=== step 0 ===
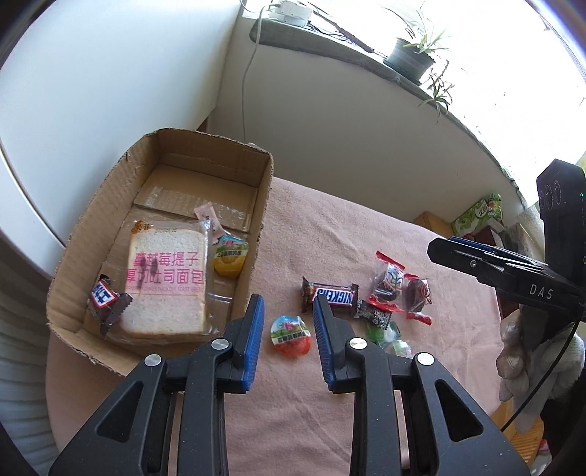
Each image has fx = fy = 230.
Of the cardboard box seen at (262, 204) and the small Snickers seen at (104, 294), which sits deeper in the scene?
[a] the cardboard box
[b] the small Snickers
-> a
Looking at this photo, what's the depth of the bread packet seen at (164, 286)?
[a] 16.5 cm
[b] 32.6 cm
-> a
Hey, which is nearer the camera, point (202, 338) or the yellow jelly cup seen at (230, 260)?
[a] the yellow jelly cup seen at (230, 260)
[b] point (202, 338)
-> b
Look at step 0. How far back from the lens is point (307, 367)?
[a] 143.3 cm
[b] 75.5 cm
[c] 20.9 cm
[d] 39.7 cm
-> c
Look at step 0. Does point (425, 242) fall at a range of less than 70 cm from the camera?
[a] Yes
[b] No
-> a
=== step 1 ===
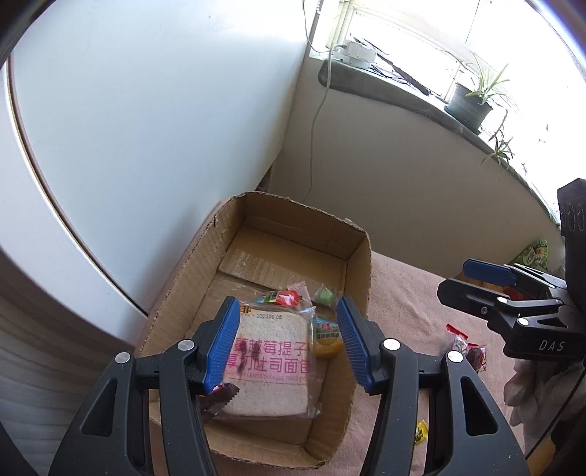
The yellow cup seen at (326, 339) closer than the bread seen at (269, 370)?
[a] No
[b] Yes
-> a
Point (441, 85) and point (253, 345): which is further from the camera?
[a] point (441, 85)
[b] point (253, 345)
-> a
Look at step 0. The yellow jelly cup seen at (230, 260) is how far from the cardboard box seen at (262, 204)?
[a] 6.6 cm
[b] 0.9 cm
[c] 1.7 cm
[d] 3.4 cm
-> a
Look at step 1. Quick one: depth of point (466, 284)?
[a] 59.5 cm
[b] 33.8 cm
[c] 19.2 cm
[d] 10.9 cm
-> d
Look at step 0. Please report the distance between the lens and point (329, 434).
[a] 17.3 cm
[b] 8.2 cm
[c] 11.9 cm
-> a
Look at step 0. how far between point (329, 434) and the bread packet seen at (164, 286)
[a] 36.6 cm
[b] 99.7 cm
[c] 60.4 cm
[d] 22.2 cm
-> d
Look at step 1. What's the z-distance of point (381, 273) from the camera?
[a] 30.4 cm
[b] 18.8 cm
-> a
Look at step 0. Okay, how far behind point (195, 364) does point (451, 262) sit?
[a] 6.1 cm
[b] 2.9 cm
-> a
